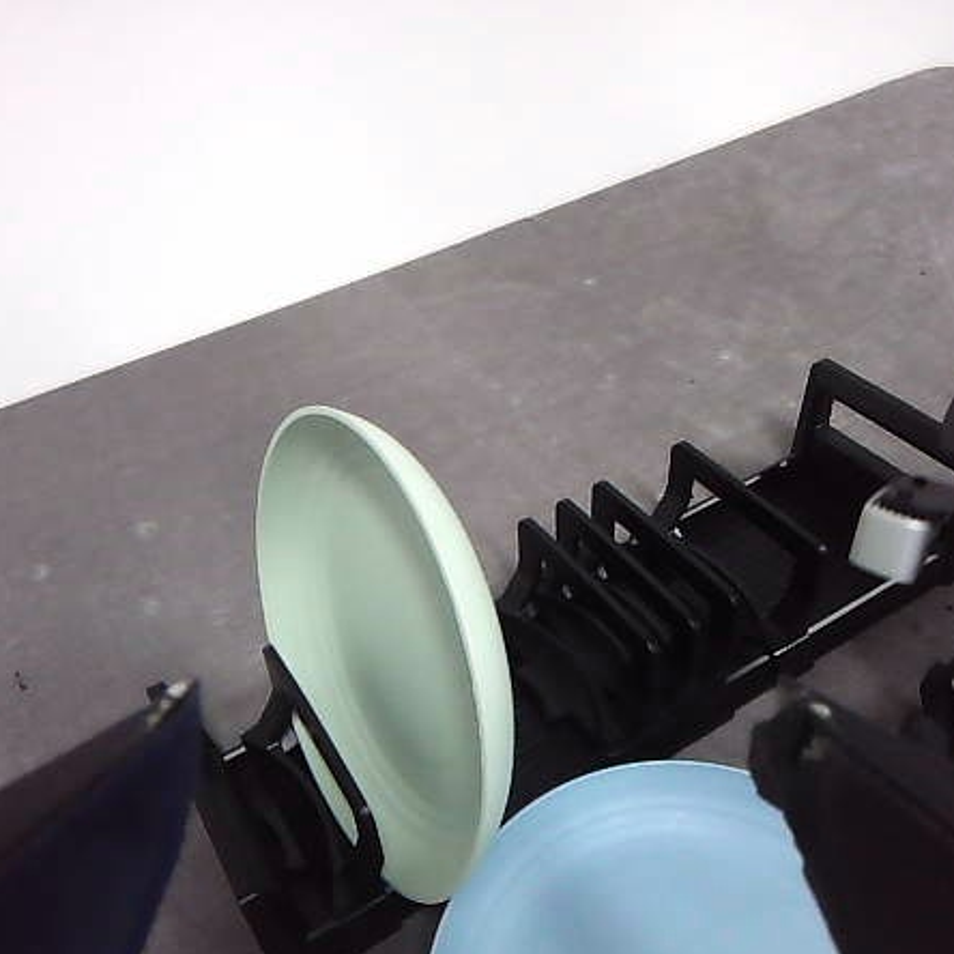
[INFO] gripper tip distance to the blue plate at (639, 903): 32.9 centimetres
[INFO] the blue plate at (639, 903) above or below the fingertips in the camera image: below
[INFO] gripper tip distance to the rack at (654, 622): 33.0 centimetres
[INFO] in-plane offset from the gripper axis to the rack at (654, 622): 7.5 centimetres to the right, 12.9 centimetres down
